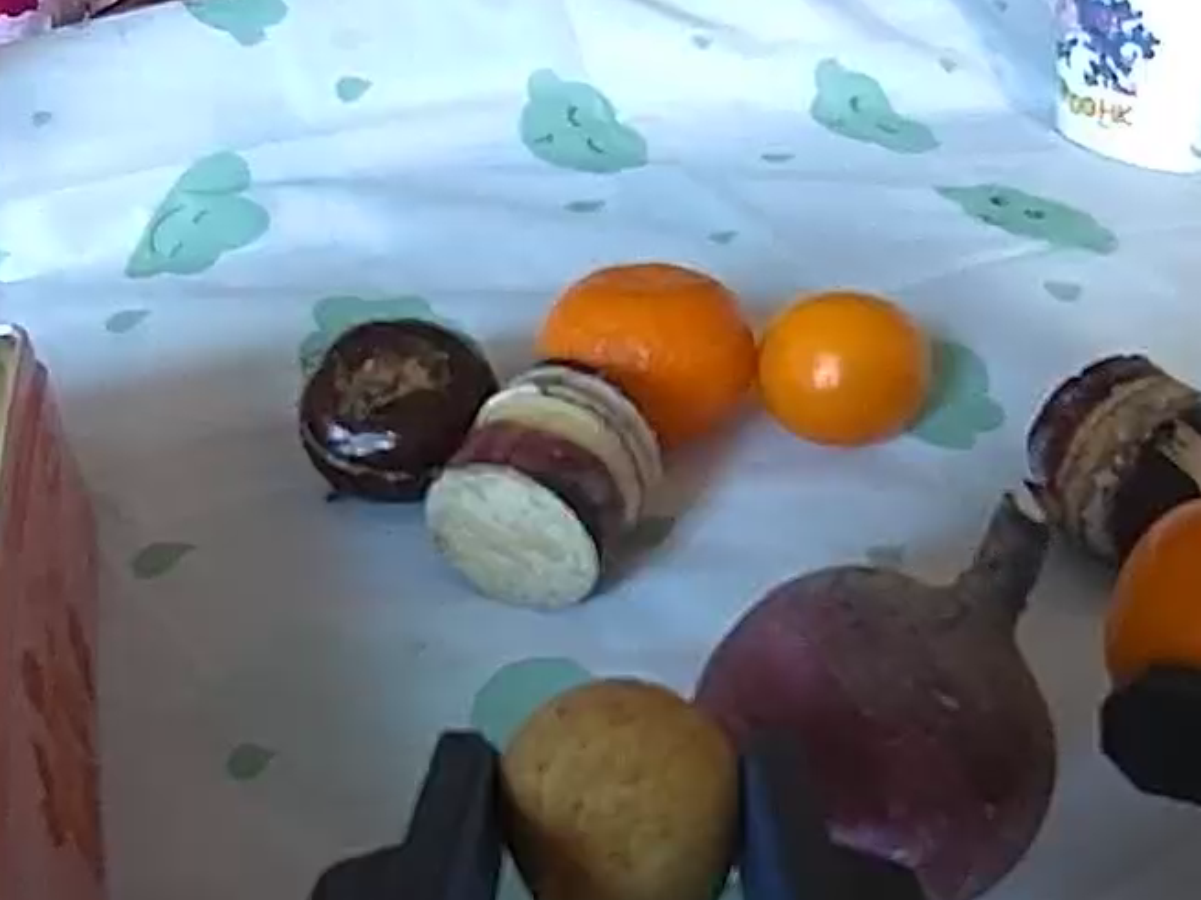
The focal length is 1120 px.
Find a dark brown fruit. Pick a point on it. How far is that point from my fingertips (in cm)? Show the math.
Where the fingertips would meet: pixel (615, 776), depth ≈ 13.1 cm
Dark brown fruit: pixel (398, 393), depth ≈ 22.7 cm
Forward = object depth - fingertip depth = 22.7 - 13.1 = 9.6 cm
Right of the fingertips ≈ -4.5 cm
Down from the fingertips ≈ -5.4 cm
Distance = √(forward² + right² + down²) = √(9.6² + (-4.5)² + (-5.4)²) = 11.9 cm
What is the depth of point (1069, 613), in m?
0.204
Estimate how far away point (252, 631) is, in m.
0.204
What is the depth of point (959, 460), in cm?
24.5
